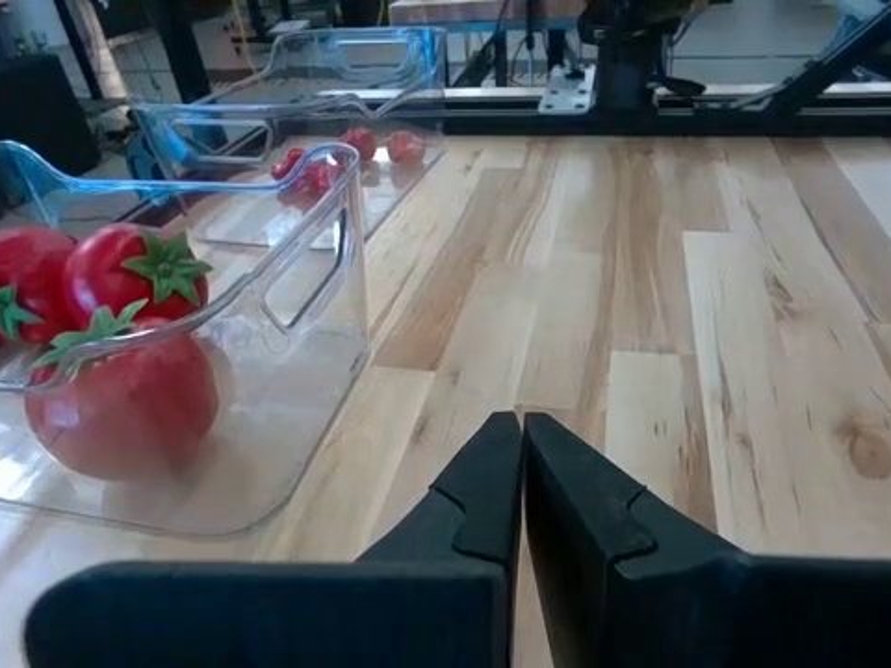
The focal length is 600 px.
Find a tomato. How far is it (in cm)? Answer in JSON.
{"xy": [10, 269], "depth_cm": 31.6}
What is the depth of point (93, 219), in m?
0.371
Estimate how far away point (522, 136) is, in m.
0.602
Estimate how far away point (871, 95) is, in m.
0.561
